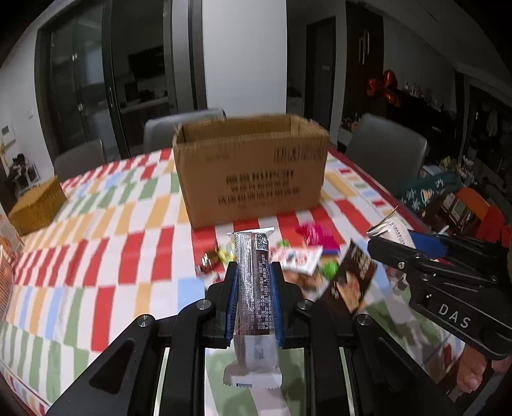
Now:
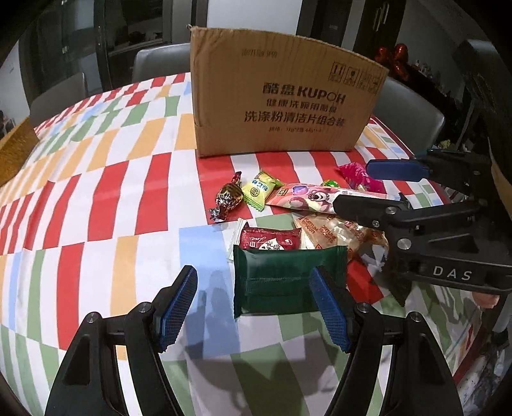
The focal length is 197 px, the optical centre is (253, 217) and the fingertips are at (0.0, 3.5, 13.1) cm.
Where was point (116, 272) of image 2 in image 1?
[137, 307]
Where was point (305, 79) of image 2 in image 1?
[255, 166]
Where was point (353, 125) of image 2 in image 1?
[308, 189]
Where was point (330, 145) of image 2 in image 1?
[294, 207]
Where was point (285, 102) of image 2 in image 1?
[245, 186]
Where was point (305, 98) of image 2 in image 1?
[259, 180]
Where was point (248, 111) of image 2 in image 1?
[219, 198]
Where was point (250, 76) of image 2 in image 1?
[214, 174]
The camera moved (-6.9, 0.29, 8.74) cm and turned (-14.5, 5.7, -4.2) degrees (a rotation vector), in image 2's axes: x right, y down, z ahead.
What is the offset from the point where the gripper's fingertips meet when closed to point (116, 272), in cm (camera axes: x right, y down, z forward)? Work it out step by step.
Same point in image 1: (137, 307)
Lens distortion: too large to triangulate
Depth: about 13.7 cm
Right of the camera: about -12.0 cm
Down from the camera: about 4.8 cm
From the fingertips = (right, down, depth) - fingertips = (-12.0, 4.8, 13.7) - (0.0, 3.5, 13.1) = (-12.0, 1.3, 0.6) cm
Would the fingertips close on that exact spot? no
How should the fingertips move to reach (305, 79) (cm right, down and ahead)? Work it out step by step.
Same point in image 1: (255, 166)
Lens distortion: too large to triangulate
Depth: about 16.1 cm
Right of the camera: about 5.4 cm
Down from the camera: about -14.3 cm
From the fingertips = (right, down, depth) - fingertips = (5.4, -14.3, 16.1) - (0.0, 3.5, 13.1) = (5.4, -17.8, 3.0) cm
Would the fingertips close on that exact spot? no
